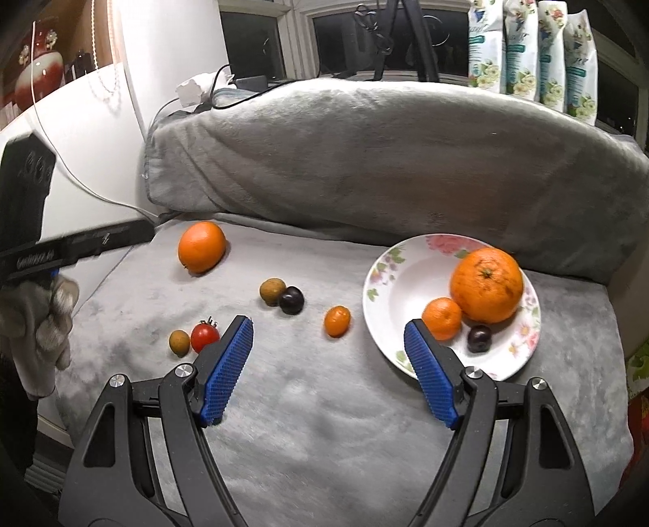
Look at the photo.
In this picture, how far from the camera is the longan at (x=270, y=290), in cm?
Close to 25.9cm.
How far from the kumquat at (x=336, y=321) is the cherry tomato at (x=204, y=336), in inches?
I get 5.1in.
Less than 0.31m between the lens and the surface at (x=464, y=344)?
yes
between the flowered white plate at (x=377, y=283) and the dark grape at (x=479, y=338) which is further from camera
The flowered white plate is farther.
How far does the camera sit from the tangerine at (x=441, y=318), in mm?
Estimated at 187mm.
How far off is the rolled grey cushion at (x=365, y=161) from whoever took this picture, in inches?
9.5in, roughly.
